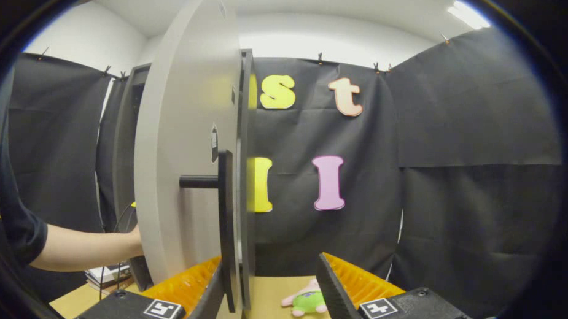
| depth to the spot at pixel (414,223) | 0.645 m |
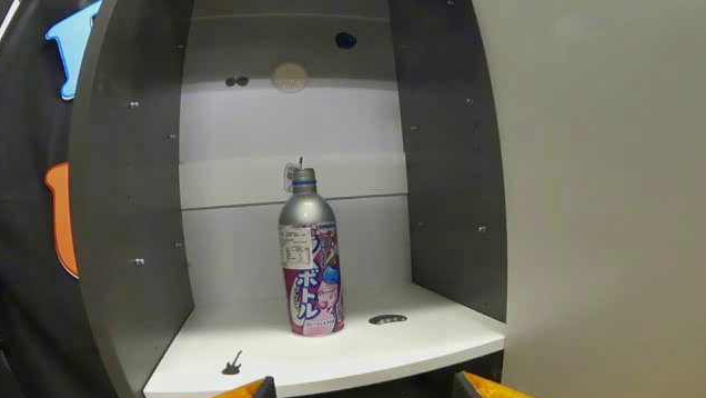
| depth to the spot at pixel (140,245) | 0.285 m |
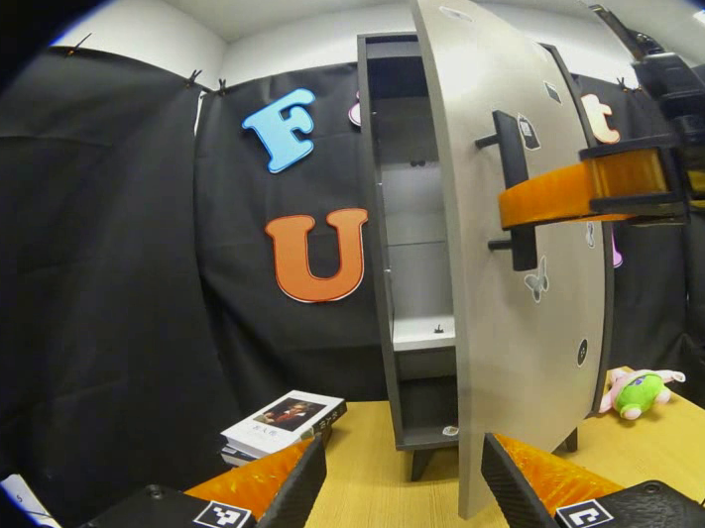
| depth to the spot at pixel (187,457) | 0.689 m |
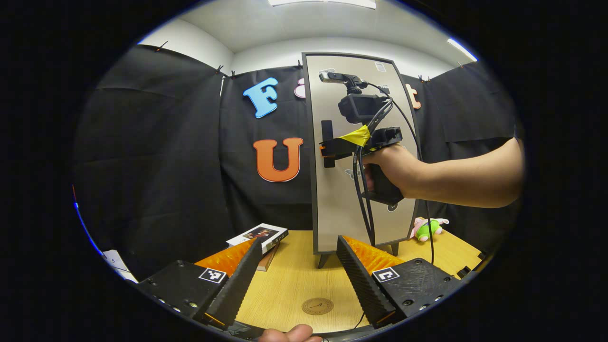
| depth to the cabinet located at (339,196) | 0.411 m |
